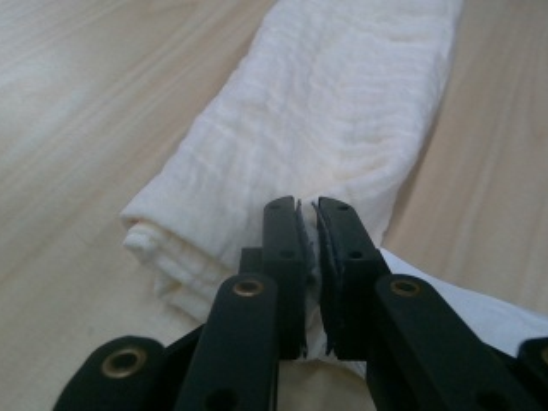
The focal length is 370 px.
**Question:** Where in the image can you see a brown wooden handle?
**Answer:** No brown wooden handle in this image

